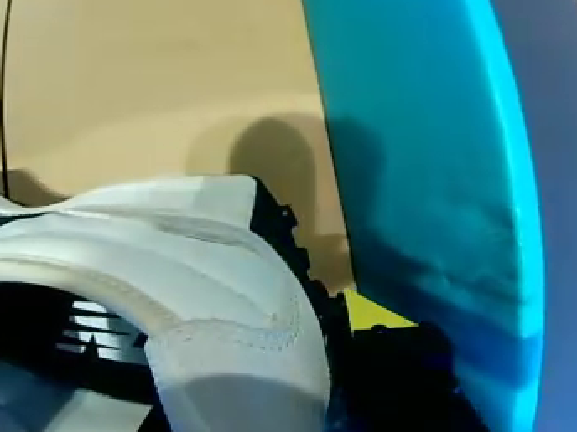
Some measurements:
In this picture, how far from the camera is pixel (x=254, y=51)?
It's roughly 18.9 cm from the lens.

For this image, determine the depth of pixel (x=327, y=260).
The camera is 20.5 cm from pixel (x=327, y=260).

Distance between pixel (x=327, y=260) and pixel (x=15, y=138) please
Approximately 21.0 cm.

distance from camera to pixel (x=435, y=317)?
I'd say 11.9 cm.

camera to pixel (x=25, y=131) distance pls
Close to 17.1 cm.

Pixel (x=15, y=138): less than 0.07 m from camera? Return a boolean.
False

